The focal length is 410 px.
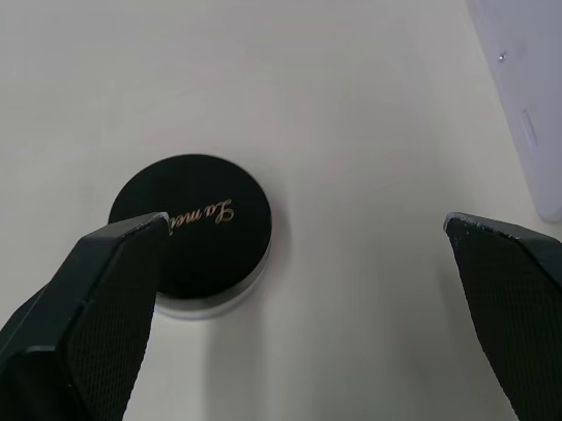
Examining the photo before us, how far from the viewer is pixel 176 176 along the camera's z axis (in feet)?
0.45

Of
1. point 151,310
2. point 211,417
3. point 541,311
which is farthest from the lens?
point 211,417

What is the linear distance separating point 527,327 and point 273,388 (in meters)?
0.09

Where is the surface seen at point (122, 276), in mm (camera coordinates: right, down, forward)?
(-28, 12, 71)

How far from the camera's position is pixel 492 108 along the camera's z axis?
0.675 feet

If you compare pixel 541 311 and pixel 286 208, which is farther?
pixel 286 208

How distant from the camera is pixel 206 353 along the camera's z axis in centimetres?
14.4

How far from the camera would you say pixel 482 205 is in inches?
7.04

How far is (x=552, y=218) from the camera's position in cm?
16.9

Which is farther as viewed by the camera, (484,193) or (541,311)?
(484,193)

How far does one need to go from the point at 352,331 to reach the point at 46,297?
0.11 m

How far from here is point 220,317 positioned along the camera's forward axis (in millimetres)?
151

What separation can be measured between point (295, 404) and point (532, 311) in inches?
3.53

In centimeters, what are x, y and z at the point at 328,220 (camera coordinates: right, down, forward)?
(2.0, 0.4, 17.1)

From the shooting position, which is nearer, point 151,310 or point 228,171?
point 151,310

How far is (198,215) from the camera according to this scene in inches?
5.23

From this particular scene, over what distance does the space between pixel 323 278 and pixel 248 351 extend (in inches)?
1.52

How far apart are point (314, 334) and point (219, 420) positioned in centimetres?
4.2

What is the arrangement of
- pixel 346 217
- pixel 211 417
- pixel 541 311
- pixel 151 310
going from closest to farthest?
1. pixel 541 311
2. pixel 151 310
3. pixel 211 417
4. pixel 346 217

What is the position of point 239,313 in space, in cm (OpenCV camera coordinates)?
(-1.5, 3.8, 15.2)

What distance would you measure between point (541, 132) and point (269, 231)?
0.13m

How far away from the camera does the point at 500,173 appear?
187 mm

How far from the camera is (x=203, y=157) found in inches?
5.55
